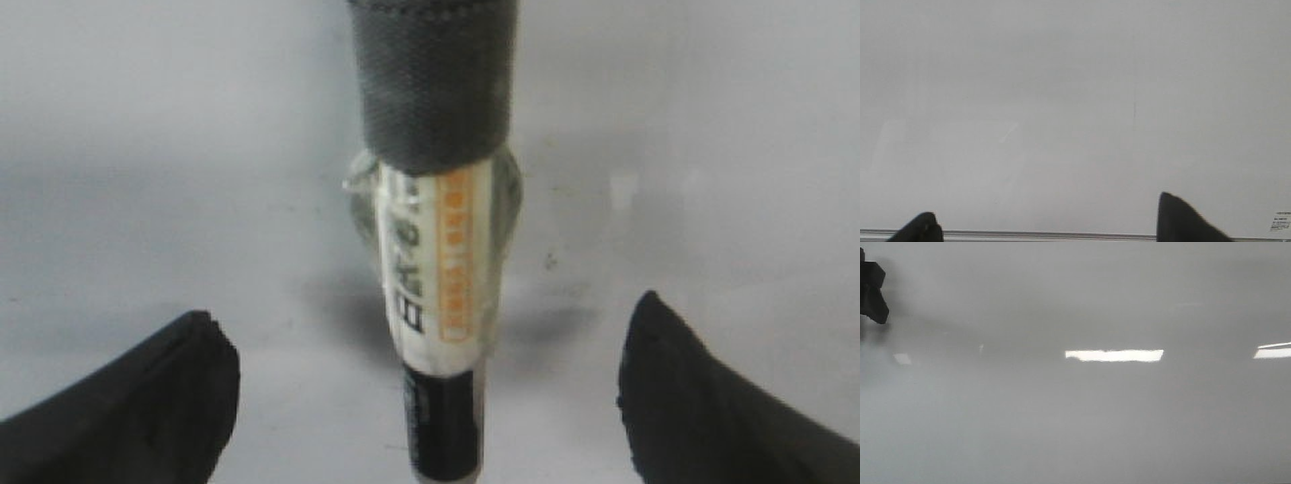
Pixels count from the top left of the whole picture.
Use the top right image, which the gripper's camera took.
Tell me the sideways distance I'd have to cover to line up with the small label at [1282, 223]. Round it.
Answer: 24 cm to the right
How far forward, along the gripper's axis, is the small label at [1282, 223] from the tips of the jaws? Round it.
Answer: around 23 cm
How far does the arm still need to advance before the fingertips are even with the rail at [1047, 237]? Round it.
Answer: around 24 cm
